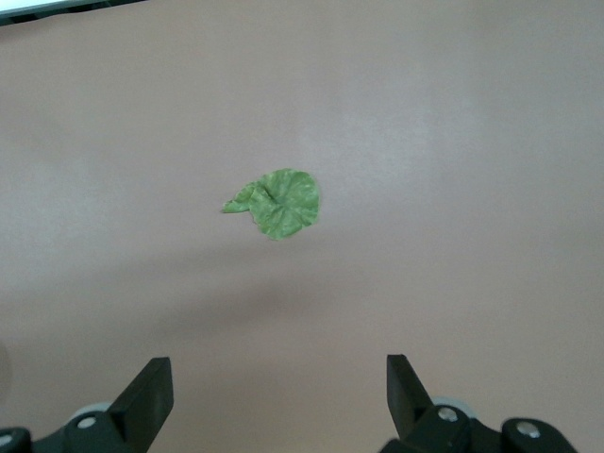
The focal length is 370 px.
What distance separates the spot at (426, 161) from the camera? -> 0.564 m.
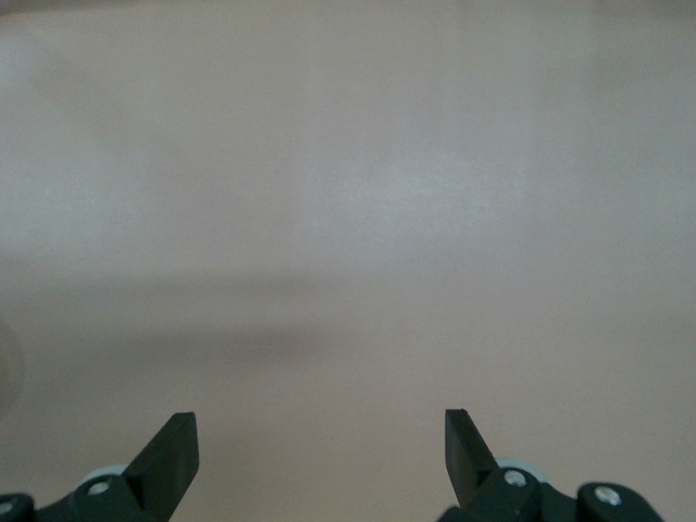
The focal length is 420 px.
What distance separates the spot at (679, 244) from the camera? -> 0.614 m.
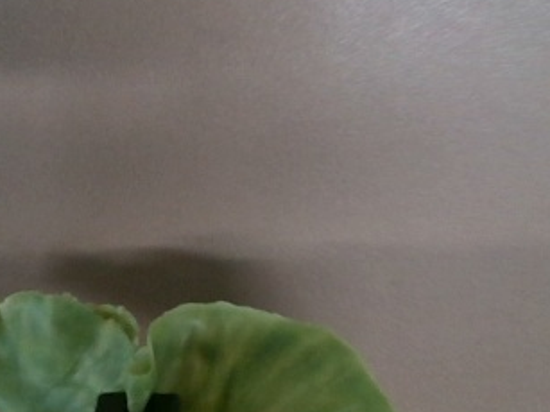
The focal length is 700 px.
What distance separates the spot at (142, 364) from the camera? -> 0.158 m.
